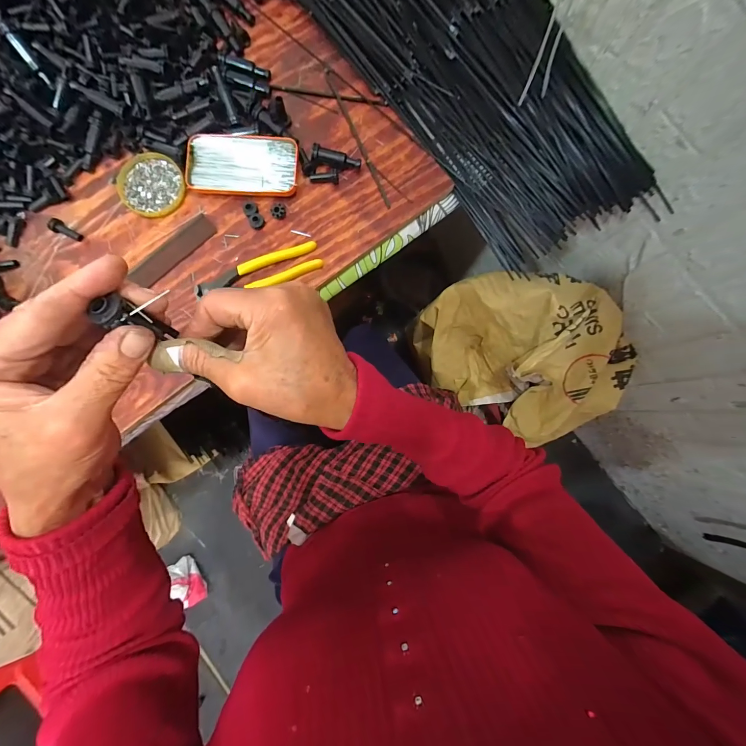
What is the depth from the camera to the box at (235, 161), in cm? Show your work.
Edge pixels: (185, 163), (298, 167)
Actual size across the line of sight ≈ 15.1 cm
Size in the image = sqrt((298 - 185)^2 + (167 - 163)^2) = 113 px
Focal length ≈ 330 px
Depth = focal length * actual size / size in the image = 330 * 15.1 / 113 = 44.1 cm
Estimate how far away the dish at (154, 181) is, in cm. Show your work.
Edge pixels: (115, 185), (186, 185)
Actual size across the line of sight ≈ 9.5 cm
Size in the image = 186 - 115 = 71 px
Depth = focal length * actual size / size in the image = 330 * 9.5 / 71 = 44.2 cm
